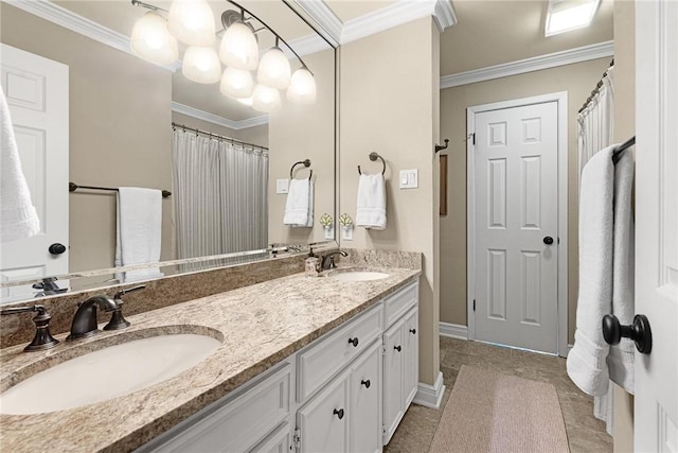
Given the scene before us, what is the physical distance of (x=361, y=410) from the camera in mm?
1237

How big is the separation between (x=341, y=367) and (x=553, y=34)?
2722mm

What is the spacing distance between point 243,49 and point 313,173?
866mm

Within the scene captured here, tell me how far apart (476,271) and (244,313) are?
8.06 feet

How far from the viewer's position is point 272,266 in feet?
5.45

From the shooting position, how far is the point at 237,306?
1.15m

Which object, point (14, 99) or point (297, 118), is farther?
point (297, 118)

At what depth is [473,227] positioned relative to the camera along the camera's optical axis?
2891 mm

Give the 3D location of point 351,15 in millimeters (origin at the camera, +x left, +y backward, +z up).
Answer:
(-83, -2090, 1438)

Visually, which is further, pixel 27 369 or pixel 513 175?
pixel 513 175

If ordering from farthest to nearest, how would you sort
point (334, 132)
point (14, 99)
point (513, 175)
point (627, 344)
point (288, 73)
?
point (513, 175) → point (334, 132) → point (288, 73) → point (14, 99) → point (627, 344)

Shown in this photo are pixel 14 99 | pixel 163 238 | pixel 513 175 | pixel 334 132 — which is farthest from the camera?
pixel 513 175

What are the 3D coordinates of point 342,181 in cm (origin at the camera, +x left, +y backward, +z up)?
(-3, -226, 33)

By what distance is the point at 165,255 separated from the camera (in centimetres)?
119

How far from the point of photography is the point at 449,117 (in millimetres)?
2979

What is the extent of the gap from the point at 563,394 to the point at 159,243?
8.47ft

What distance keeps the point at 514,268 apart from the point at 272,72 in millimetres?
2531

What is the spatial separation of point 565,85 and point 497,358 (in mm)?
2339

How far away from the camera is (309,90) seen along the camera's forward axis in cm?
198

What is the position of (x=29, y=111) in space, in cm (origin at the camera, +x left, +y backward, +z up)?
(87, -86, 32)

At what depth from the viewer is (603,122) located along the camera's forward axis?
1.73 m

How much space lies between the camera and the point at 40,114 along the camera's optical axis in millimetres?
878

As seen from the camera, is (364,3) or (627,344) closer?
(627,344)
